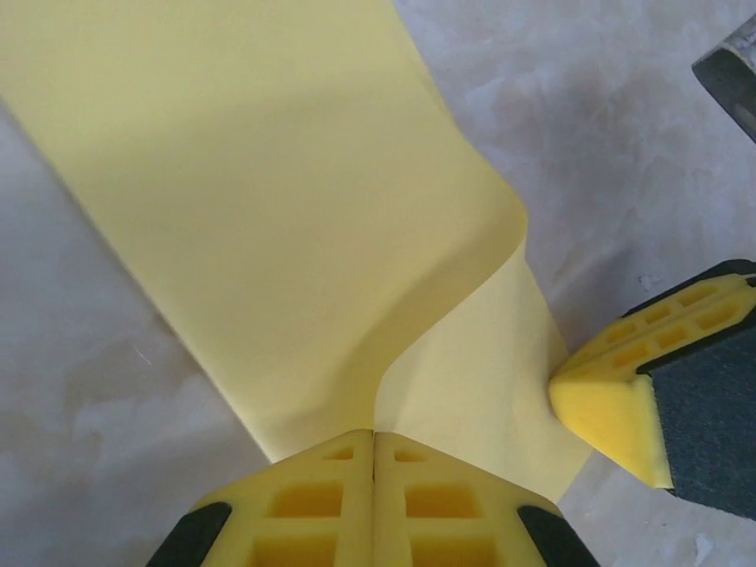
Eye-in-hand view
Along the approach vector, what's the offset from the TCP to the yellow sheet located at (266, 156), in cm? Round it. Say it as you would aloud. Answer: four centimetres
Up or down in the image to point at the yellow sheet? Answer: up
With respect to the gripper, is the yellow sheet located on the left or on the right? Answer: left
